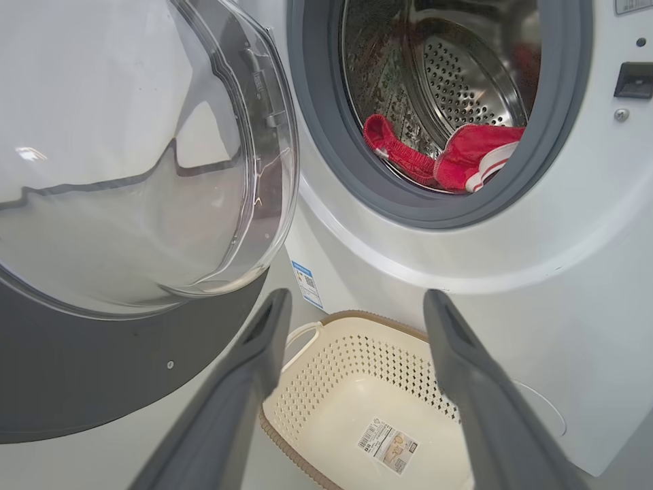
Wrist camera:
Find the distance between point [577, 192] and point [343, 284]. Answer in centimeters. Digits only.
35.8
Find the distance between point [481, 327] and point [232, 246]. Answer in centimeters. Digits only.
28.2
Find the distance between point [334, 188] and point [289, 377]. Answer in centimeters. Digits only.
26.8
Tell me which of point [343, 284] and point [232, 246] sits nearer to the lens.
point [232, 246]
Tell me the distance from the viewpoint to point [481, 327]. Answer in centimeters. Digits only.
36.6
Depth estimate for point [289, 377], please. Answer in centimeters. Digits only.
46.3
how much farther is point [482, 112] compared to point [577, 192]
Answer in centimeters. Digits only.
30.7
